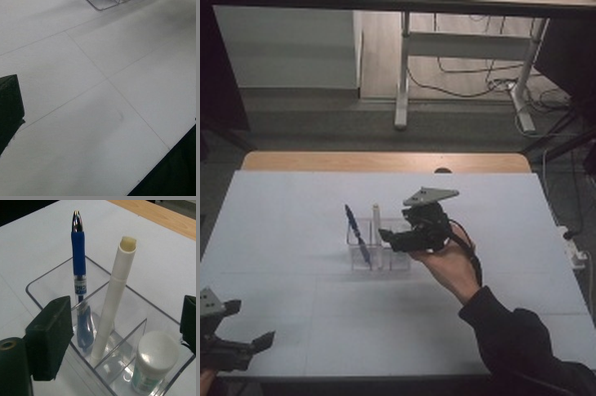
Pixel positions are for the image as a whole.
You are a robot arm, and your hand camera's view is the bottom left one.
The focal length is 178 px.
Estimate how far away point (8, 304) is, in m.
0.26
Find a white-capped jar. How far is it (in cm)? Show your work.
Location: (152, 359)
Opposite edges: (136, 359), (173, 366)
Apparent size = sqrt((173 - 136)^2 + (366 - 359)^2) = 38 px
Real size: about 2.3 cm
Distance = focal length * real size / apparent size = 178 * 2.3 / 38 = 10.8 cm
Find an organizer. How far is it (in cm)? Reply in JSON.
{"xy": [44, 282], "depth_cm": 15.4}
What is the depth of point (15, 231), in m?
0.38
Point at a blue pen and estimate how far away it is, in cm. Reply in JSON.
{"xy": [78, 261], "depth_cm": 15.8}
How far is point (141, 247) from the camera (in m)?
0.33
